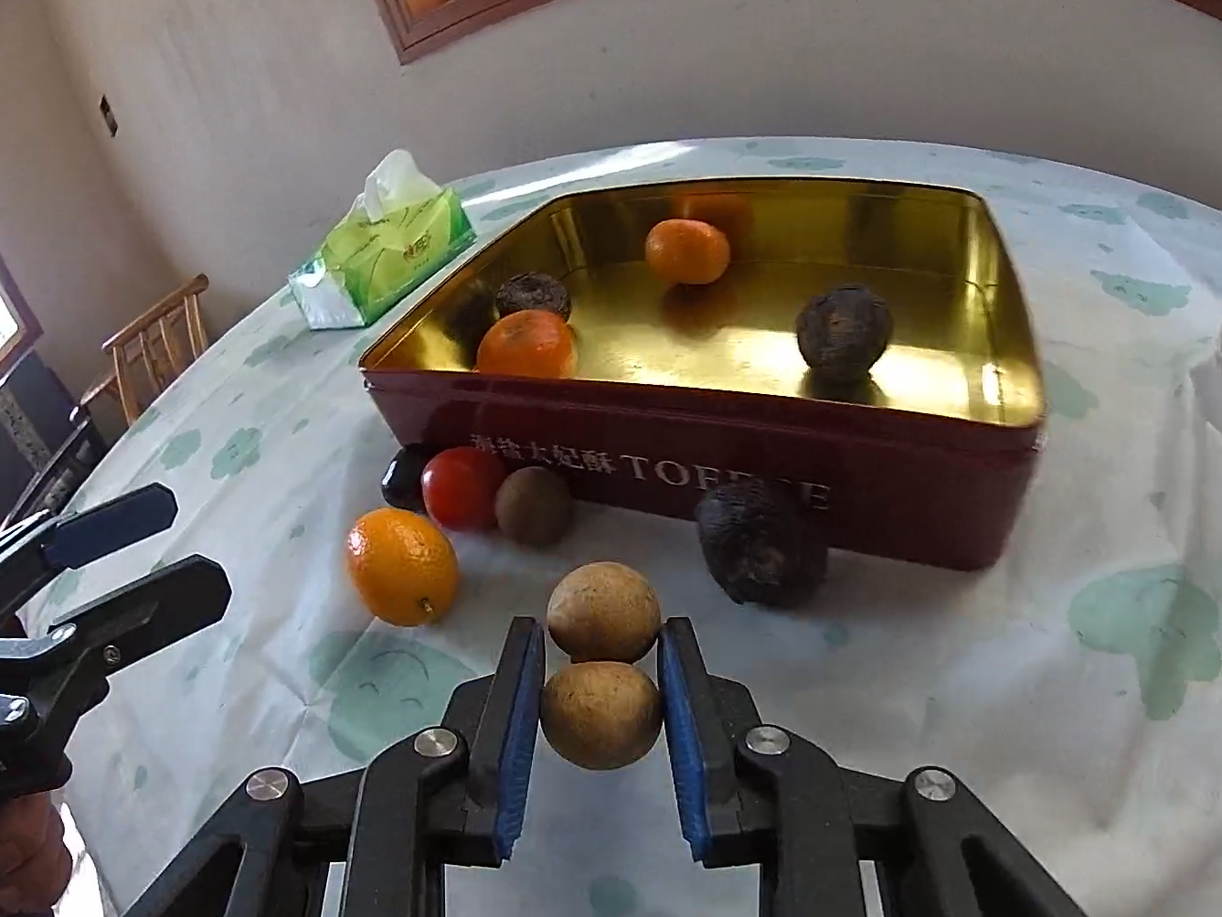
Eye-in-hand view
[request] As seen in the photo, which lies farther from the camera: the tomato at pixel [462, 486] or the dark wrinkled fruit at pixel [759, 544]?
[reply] The tomato
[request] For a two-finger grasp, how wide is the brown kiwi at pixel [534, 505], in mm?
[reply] Approx. 25 mm
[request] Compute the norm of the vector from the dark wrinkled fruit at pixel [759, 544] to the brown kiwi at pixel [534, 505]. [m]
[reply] Approx. 0.071 m
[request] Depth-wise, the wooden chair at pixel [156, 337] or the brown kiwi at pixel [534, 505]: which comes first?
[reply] The brown kiwi
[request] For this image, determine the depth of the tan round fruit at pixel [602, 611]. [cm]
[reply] Approx. 11.2 cm
